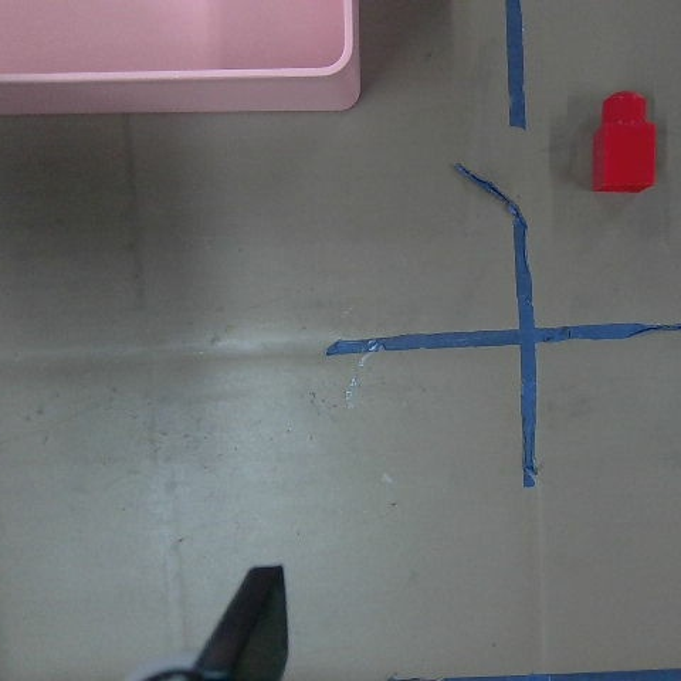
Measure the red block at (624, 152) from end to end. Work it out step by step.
Physical span ~ 5.9 cm
Endpoints: (624, 92), (624, 190)
Span in the image = 190 - 92 = 98 px
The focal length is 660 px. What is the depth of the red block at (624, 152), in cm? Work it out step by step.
Depth = focal length * physical span / span in the image = 660 * 5.9 / 98 = 39.7 cm
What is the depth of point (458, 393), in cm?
44.0
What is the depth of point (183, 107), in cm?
40.3
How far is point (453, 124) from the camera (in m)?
0.424
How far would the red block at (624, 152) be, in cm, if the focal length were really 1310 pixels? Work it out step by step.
Depth = focal length * physical span / span in the image = 1310 * 5.9 / 98 = 78.9 cm
